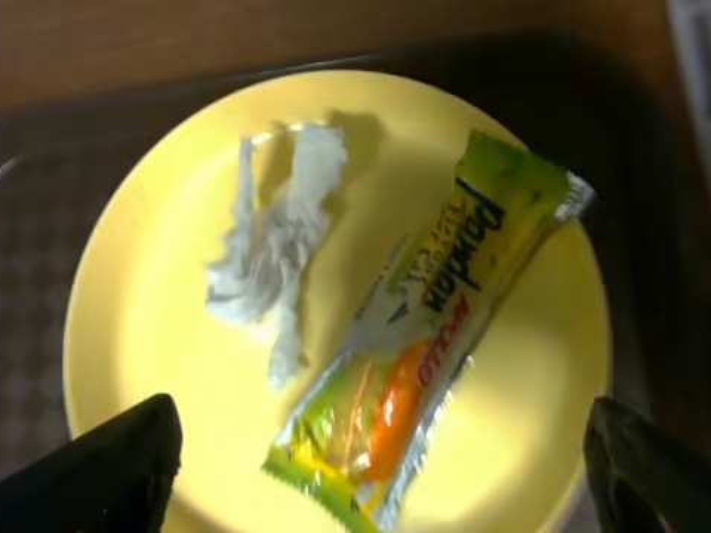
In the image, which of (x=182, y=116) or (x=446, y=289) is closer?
(x=446, y=289)

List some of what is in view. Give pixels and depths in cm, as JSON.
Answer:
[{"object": "green-and-yellow snack wrapper", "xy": [424, 333], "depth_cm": 14.8}, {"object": "crumpled white tissue", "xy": [277, 243], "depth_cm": 16.2}]

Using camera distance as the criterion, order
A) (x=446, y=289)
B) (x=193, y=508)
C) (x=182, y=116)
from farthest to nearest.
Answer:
1. (x=182, y=116)
2. (x=193, y=508)
3. (x=446, y=289)

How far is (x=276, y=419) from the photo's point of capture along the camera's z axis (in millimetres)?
174

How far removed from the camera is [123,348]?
0.19m

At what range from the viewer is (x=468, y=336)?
0.15 m

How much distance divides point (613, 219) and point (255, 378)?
14.0 cm

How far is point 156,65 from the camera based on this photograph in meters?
0.22

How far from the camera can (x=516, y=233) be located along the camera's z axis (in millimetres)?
148

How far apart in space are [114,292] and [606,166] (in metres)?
0.19

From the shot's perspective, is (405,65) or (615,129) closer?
(615,129)

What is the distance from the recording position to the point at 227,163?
0.607 ft

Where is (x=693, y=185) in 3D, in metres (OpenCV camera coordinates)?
(0.117, -0.028, 0.159)

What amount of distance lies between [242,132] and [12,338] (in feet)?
0.44

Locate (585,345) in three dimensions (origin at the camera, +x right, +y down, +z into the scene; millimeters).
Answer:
(71, 24, 144)

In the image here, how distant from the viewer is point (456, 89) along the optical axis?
18.3 cm

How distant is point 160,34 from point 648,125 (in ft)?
0.69

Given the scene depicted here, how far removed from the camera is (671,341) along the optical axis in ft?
0.50
